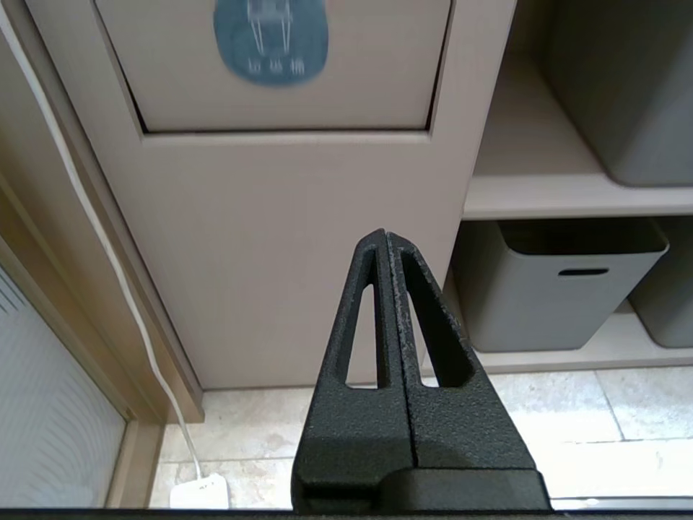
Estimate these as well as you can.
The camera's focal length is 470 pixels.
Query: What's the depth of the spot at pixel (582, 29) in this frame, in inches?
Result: 27.1in
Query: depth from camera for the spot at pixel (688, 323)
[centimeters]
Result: 85.7cm
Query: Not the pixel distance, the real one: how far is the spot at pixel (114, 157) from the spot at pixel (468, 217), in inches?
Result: 16.4in
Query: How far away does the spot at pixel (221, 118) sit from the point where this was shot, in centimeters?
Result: 48.3cm
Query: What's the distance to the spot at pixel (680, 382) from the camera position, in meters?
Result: 0.927m
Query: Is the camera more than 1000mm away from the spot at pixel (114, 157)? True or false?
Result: false
